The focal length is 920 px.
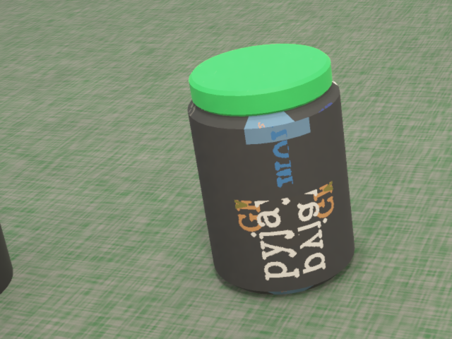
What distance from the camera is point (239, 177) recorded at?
51.4cm

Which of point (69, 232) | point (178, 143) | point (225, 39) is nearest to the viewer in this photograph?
point (69, 232)

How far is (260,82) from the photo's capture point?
19.80 inches

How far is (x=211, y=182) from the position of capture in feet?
1.741

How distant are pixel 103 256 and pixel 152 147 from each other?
0.179 meters

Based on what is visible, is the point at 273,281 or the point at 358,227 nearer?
the point at 273,281

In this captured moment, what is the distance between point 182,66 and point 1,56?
260 millimetres

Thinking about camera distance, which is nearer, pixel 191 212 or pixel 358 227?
pixel 358 227

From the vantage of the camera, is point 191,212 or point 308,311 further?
point 191,212

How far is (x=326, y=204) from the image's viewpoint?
528 millimetres

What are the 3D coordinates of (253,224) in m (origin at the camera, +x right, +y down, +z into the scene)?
(0.016, 0.031, 0.525)

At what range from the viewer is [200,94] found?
51.2cm

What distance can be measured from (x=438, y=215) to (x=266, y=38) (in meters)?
0.455

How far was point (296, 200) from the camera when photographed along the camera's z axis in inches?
20.37

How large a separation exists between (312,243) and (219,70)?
113 mm

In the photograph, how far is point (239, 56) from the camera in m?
0.550

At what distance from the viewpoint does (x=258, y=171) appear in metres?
0.509

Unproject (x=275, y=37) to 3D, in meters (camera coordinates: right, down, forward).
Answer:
(0.054, -0.147, 1.018)

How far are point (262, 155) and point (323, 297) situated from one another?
98mm

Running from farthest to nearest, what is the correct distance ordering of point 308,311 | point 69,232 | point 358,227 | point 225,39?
point 225,39 > point 69,232 > point 358,227 > point 308,311

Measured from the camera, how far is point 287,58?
535 mm

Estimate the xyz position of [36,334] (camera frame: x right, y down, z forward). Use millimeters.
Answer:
(-113, 98, 548)

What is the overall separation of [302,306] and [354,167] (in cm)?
18.4
